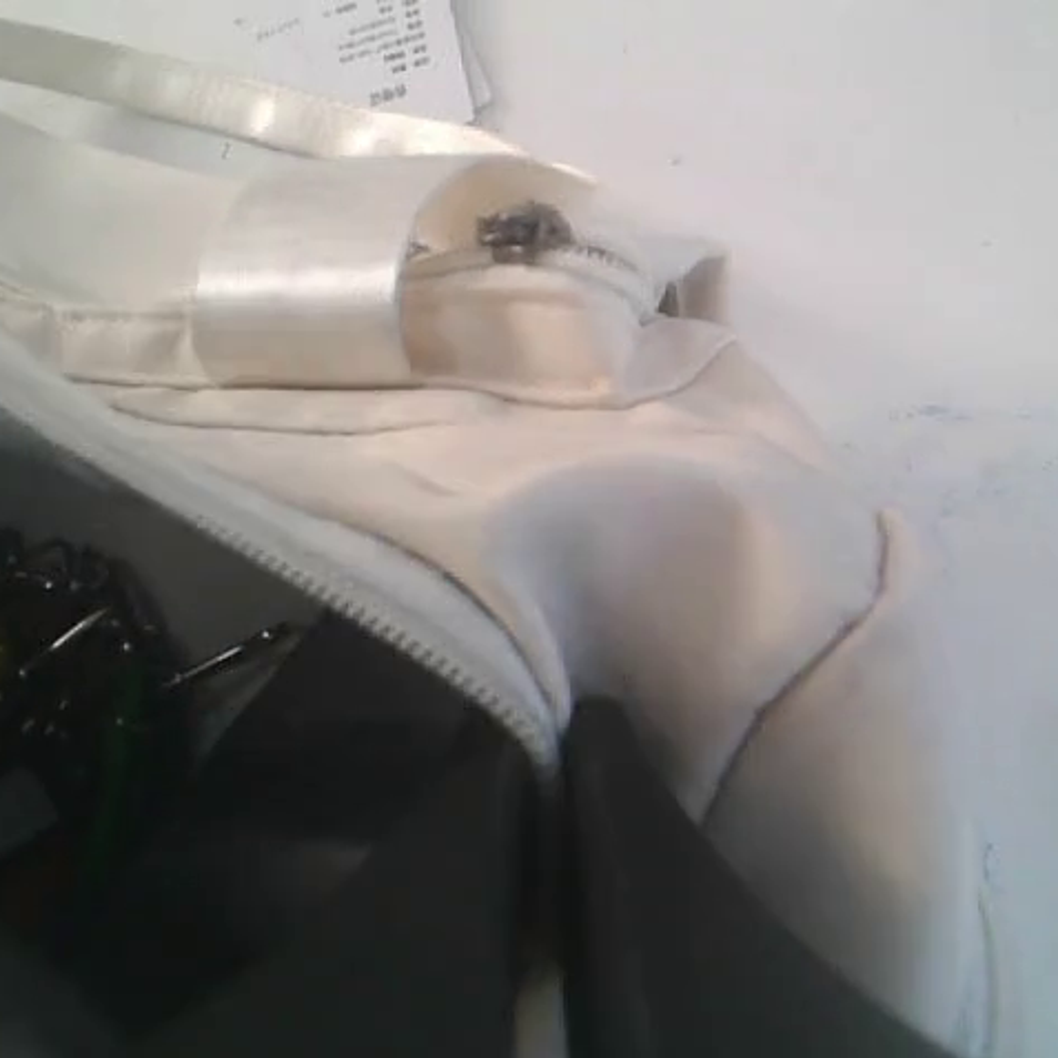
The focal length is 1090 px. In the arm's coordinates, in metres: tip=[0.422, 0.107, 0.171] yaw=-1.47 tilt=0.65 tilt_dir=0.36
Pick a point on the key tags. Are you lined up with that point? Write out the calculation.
Key tags: pixel (112, 735)
Where the gripper would land if it went straight down: (660, 785)
Gap right in the image ≈ -0.112 m
Gap up in the image ≈ 0.009 m
Image right, in the arm's axes = (cos(yaw), sin(yaw)) = (cos(-1.47), sin(-1.47)) = (0.101, -0.995)
Image up, in the arm's axes = (-sin(yaw), cos(yaw)) = (0.995, 0.101)
Move = gap right × image right + gap up × image up = -0.112 × (0.101, -0.995) + 0.009 × (0.995, 0.101) = (-0.002, 0.112) m
Goal = tip + move = (0.422, 0.107) + (-0.002, 0.112) = (0.420, 0.219) m
Length of the move = √((-0.002)² + 0.112²) = 0.112 m
Lined up (within 0.02 m)? 0.112 ≥ 0.02, so no
